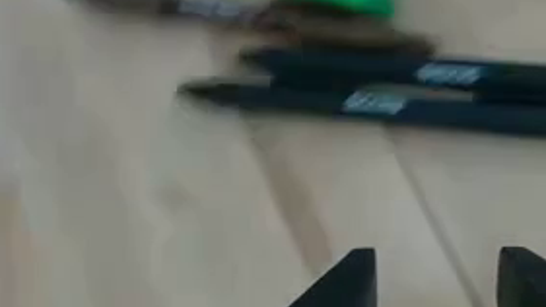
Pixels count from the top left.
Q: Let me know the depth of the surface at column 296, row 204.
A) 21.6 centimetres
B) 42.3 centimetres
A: A)
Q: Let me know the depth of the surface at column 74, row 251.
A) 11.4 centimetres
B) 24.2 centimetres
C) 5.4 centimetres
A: B)
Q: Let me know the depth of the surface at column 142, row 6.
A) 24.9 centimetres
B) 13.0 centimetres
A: A)
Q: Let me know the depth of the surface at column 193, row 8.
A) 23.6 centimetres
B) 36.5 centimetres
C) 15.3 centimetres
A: A)
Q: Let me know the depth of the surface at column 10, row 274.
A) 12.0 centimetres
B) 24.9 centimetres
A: B)
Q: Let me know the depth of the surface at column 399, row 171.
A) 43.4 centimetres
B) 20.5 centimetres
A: B)
